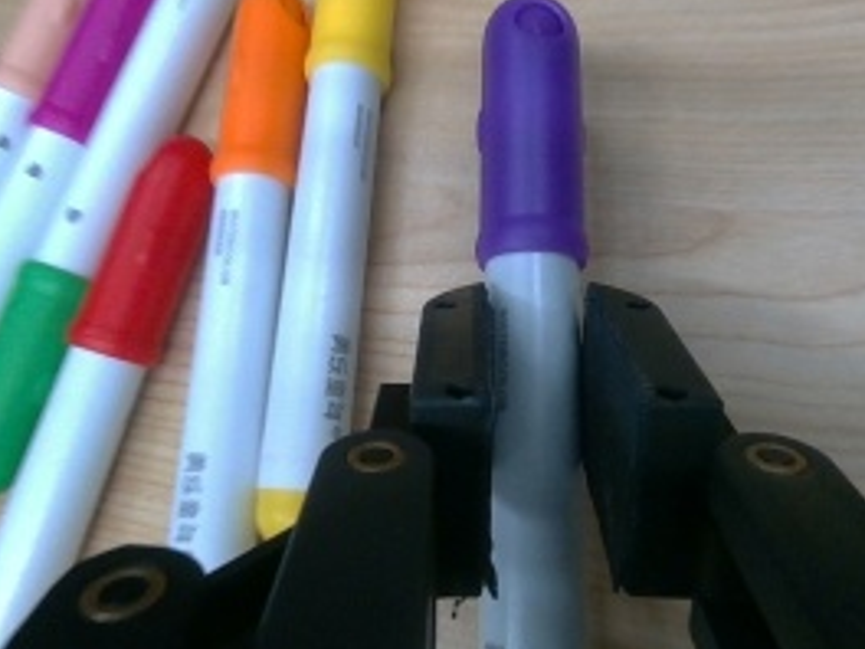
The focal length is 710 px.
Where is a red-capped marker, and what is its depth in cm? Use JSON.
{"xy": [119, 326], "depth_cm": 13.4}
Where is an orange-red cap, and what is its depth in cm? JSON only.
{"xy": [263, 96], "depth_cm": 14.0}
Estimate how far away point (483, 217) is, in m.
0.103
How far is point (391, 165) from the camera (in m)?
0.147
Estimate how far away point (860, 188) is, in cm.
12.4
